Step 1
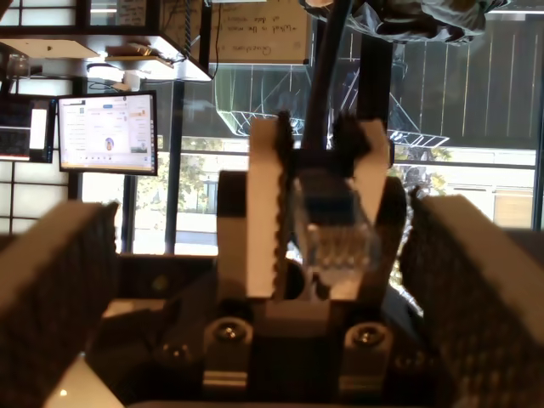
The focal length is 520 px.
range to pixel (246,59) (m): 2.41
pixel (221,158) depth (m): 2.82
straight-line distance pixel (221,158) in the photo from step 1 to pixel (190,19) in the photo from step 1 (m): 0.91
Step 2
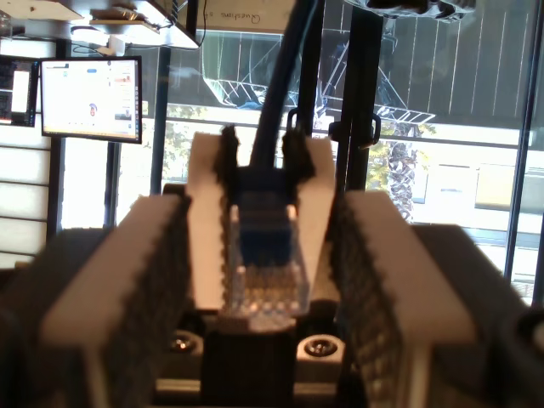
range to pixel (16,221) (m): 2.50
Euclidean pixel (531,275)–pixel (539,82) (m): 1.12
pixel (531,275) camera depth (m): 3.11
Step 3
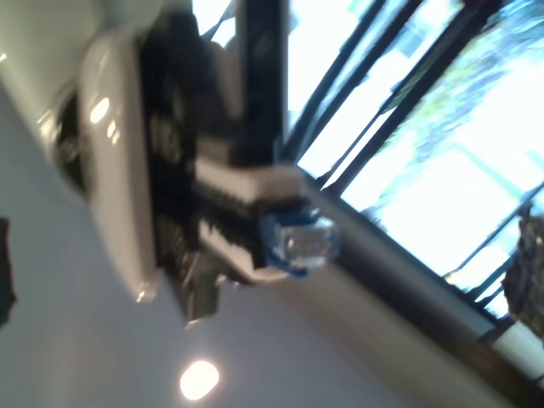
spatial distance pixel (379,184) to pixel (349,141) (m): 0.24
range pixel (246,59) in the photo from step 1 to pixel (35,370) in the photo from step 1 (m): 2.44
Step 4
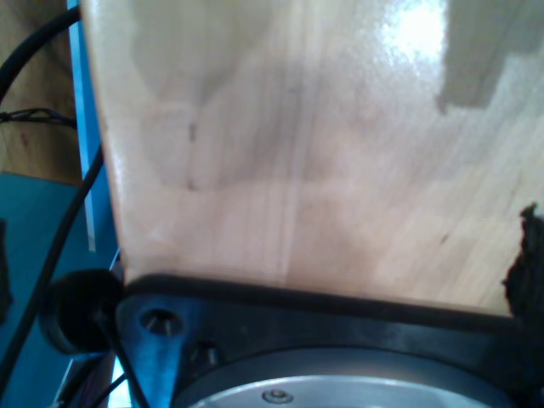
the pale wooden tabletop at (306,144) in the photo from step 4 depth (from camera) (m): 0.11
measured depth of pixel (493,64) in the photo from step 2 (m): 2.93
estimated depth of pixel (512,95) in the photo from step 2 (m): 2.95
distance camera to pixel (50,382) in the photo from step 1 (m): 0.08
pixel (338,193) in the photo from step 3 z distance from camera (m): 2.24
